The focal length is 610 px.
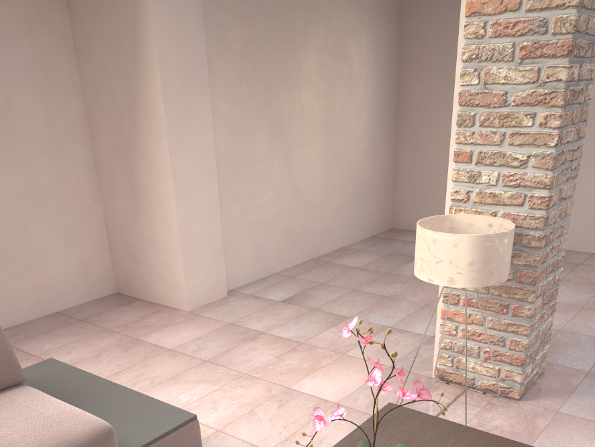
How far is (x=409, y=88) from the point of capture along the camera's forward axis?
606 cm

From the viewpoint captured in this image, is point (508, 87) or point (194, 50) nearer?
point (508, 87)

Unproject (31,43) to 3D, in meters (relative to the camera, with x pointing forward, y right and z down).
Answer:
(4.00, -1.56, -1.01)

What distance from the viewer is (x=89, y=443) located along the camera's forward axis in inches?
72.3

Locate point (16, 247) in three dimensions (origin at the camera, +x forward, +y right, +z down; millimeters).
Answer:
(3932, -1762, 157)

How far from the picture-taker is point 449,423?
6.23 feet

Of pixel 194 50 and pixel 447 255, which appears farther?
pixel 194 50

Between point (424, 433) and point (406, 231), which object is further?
point (406, 231)

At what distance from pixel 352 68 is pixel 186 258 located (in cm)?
235

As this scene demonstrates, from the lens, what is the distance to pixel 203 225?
4.15 metres

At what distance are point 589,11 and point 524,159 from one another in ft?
1.79

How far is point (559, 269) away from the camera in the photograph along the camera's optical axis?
2889 mm

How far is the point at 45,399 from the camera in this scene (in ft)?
6.80

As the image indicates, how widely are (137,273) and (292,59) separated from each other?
1.91 m

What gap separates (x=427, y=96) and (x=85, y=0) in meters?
3.08

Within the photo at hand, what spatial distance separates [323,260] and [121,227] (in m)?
1.71

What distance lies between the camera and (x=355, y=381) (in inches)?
117

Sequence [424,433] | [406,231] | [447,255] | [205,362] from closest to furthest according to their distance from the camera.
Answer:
[424,433], [447,255], [205,362], [406,231]

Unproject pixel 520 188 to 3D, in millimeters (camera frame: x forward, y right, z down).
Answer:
(2611, 916, -134)

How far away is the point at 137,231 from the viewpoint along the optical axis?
13.9 ft

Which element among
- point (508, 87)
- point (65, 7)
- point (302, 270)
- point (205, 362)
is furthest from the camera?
point (302, 270)

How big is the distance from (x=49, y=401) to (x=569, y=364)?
8.30ft

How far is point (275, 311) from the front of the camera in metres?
4.03
